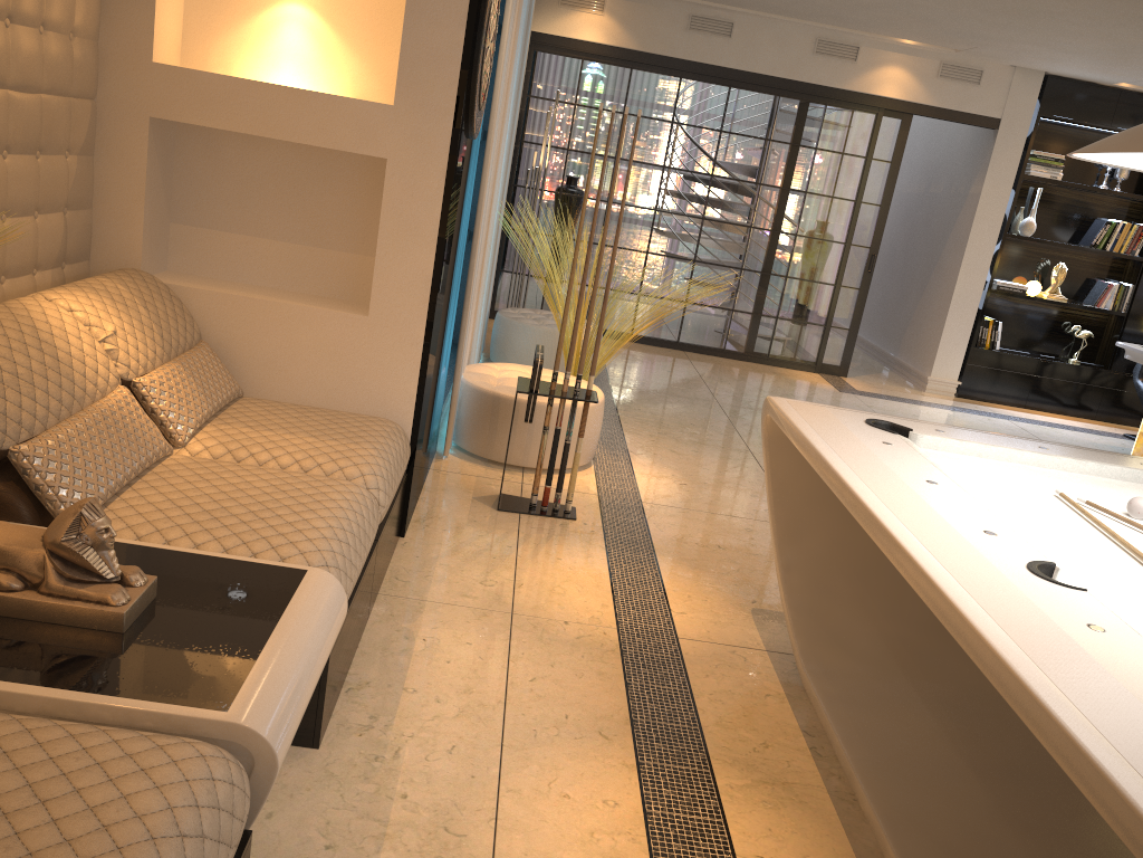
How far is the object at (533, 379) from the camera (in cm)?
393.2
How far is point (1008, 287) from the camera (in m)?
8.227
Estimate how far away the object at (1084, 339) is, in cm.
844.1
